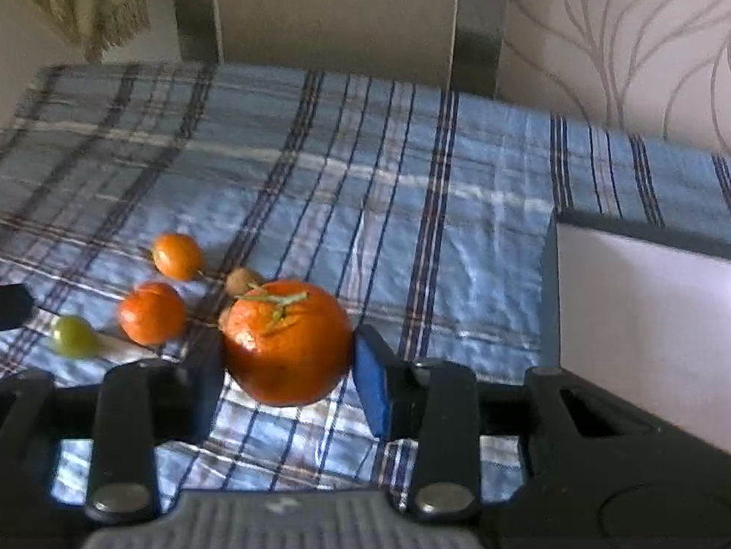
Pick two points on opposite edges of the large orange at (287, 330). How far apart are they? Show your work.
Actual span: about 3.3 cm
Edge pixels: (285, 279), (290, 405)
Apparent span = sqrt((290 - 285)^2 + (405 - 279)^2) = 126 px
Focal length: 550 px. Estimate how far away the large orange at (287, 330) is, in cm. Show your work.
Depth = focal length * actual span / apparent span = 550 * 3.3 / 126 = 14.4 cm
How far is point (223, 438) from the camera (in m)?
0.27
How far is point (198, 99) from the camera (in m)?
0.53
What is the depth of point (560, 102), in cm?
61.3
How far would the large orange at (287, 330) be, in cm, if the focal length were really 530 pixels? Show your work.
Depth = focal length * actual span / apparent span = 530 * 3.3 / 126 = 13.9 cm
